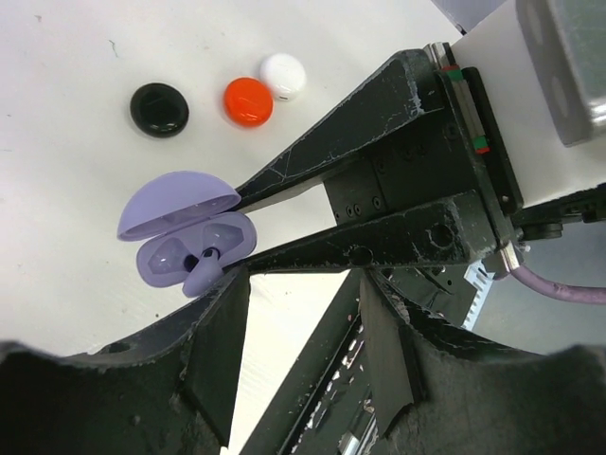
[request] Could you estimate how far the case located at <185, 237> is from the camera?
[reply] 144mm.
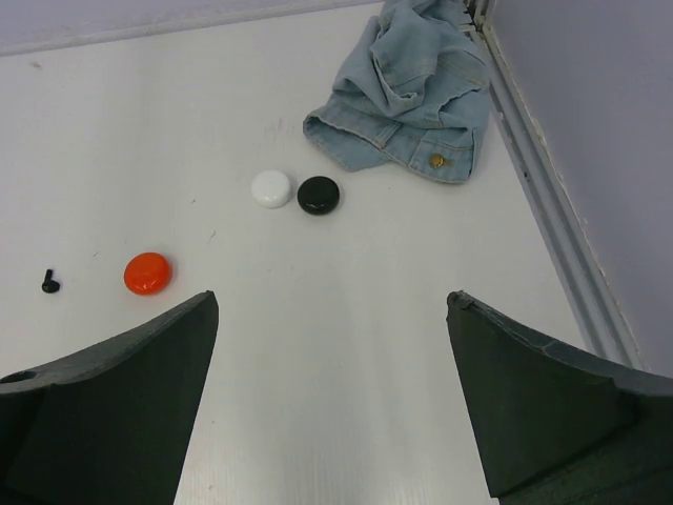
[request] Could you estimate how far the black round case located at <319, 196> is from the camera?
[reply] 467mm.
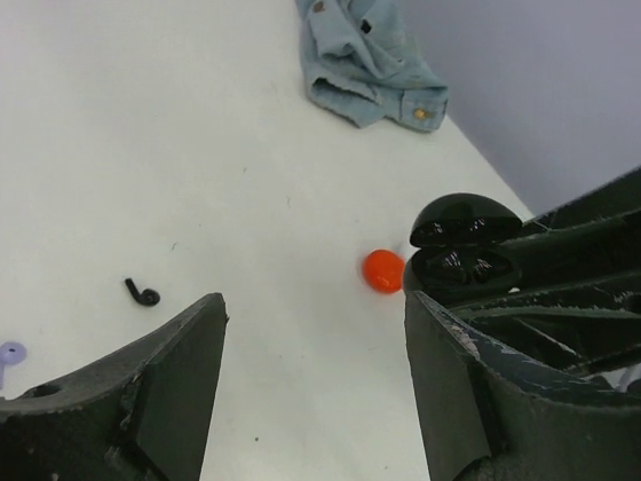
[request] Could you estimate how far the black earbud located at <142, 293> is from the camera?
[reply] 362mm.
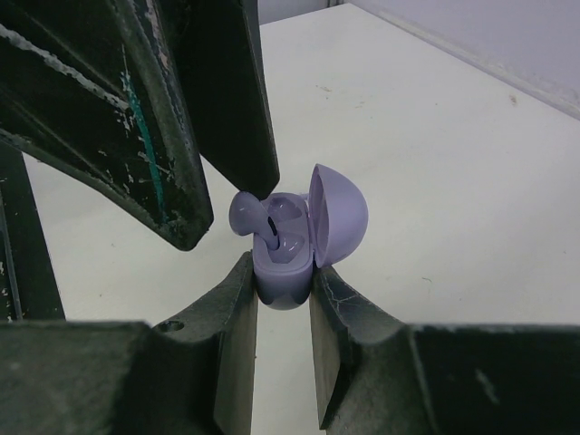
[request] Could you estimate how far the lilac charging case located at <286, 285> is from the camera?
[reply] 111mm.
